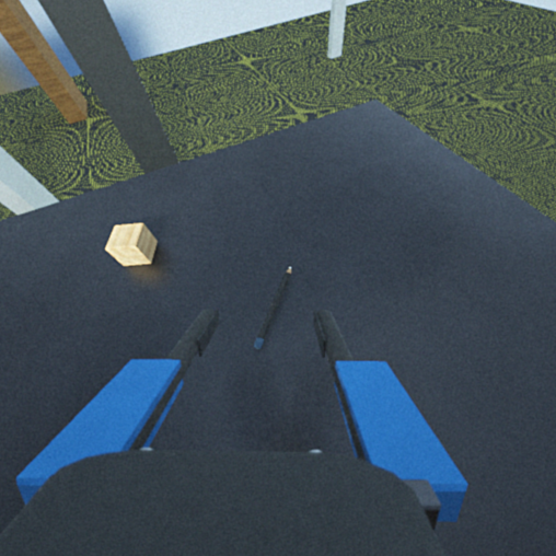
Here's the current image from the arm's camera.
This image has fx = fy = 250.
nearer the camera? the block near (x=131, y=244) or point (x=163, y=201) The block near (x=131, y=244)
What's the depth of point (x=210, y=207) in this frame? (in centimetres) 33.4 cm
Point (x=300, y=147) is how far from the camera? (in centimetres) 38.8 cm
Not the pixel distance, the real one: how far is the block near (x=131, y=244) from point (x=210, y=207)? (in centimetres) 11.2 cm
Which has the lower depth value, point (x=498, y=257) or point (x=194, y=410)? Point (x=194, y=410)
